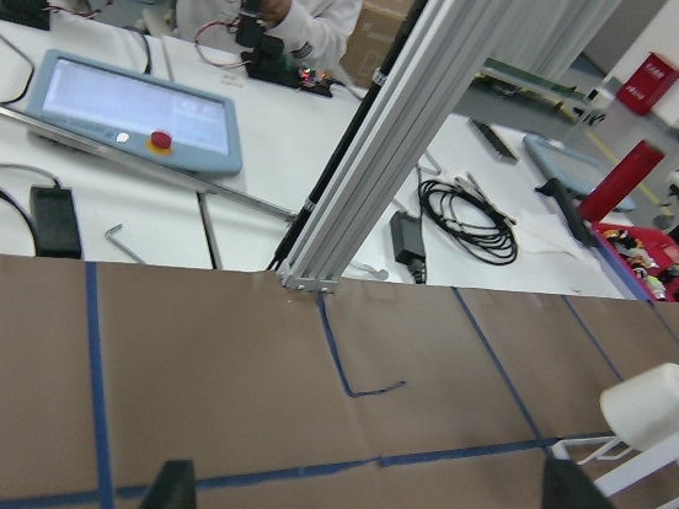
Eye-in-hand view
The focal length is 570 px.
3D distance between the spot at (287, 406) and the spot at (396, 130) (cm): 28
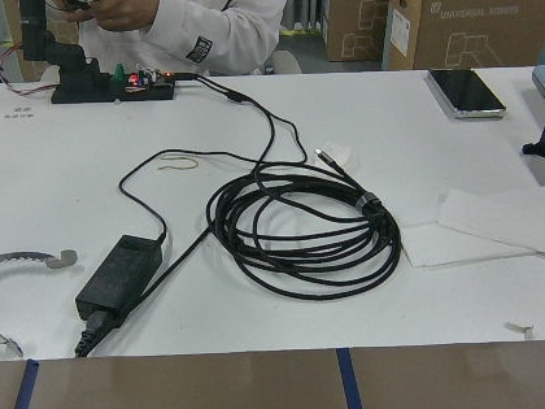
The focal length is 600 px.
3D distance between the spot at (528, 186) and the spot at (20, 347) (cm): 63
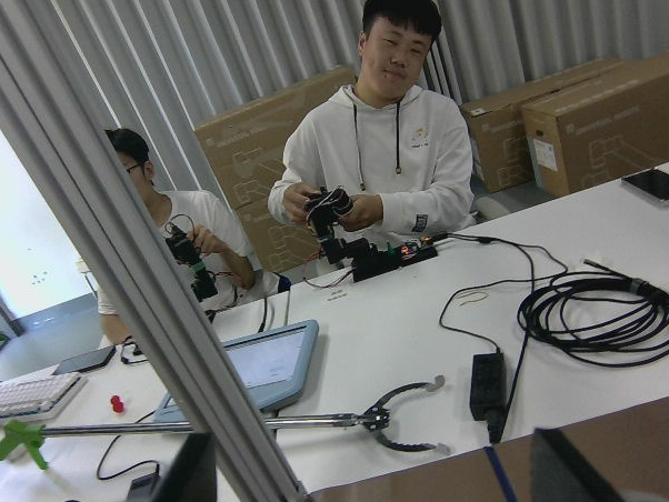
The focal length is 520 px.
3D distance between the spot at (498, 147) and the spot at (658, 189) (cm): 199
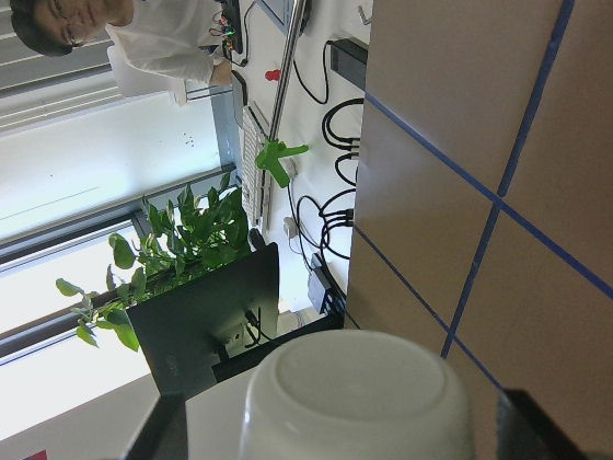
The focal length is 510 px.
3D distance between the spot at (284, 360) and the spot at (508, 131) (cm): 41
